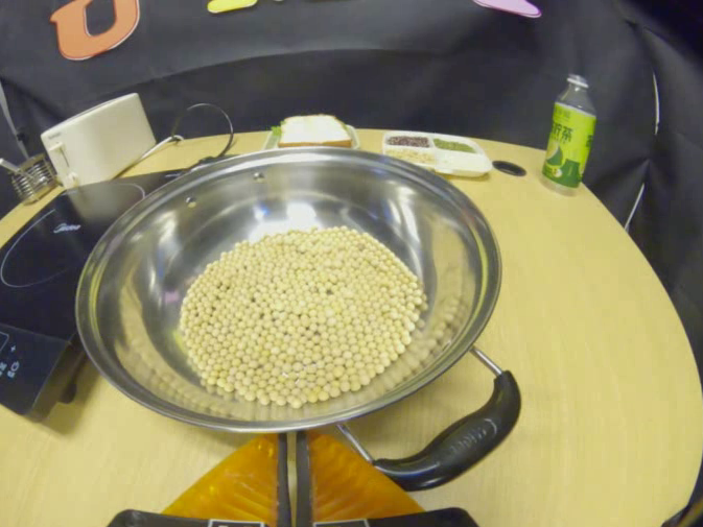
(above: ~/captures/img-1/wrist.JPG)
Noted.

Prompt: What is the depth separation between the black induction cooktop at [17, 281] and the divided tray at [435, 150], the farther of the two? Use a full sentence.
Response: The camera's distance to the divided tray at [435, 150] is greater than its distance to the black induction cooktop at [17, 281] by 10.9 inches.

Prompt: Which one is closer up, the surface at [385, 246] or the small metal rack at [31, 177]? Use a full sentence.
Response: Between the surface at [385, 246] and the small metal rack at [31, 177], the one closer to the camera is the surface at [385, 246].

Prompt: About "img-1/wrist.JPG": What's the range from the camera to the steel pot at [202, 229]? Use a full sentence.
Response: The photo places the steel pot at [202, 229] at a depth of 10.1 inches.

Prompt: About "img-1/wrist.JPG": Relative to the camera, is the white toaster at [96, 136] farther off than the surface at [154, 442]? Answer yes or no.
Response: yes

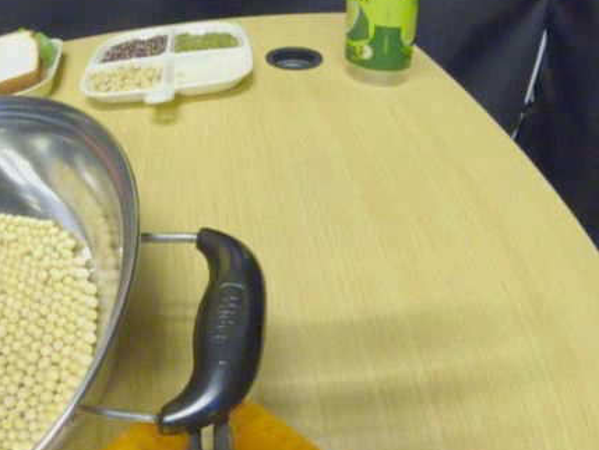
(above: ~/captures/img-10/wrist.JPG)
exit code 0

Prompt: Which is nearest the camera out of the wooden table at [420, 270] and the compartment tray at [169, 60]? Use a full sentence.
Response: Depth-wise, of the wooden table at [420, 270] and the compartment tray at [169, 60], the nearer is the wooden table.

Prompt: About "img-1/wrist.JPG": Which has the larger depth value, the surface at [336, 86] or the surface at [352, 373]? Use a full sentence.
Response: Measured from the camera, the farther of the surface at [336, 86] and the surface at [352, 373] is the surface at [336, 86].

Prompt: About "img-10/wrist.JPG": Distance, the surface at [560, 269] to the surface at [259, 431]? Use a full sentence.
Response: The segment joining the surface at [560, 269] and the surface at [259, 431] has a length of 8.3 inches.

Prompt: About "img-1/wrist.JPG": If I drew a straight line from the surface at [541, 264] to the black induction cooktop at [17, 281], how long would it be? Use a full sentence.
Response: The 3D distance between the surface at [541, 264] and the black induction cooktop at [17, 281] comes to 20.7 inches.

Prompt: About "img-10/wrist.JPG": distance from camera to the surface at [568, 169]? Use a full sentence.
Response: The surface at [568, 169] appears at a camera distance of 29.3 inches.

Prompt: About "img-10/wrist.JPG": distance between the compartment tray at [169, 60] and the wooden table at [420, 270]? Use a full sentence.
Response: The real-world distance between the compartment tray at [169, 60] and the wooden table at [420, 270] is approximately 12.3 inches.

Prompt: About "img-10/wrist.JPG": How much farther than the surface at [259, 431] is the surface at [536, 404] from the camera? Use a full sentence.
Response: From the viewpoint, the surface at [536, 404] is farther than the surface at [259, 431] by approximately 2.5 inches.

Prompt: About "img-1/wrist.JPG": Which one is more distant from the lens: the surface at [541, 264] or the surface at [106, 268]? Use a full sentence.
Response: When the surface at [541, 264] and the surface at [106, 268] are compared by camera distance, the farther is the surface at [541, 264].

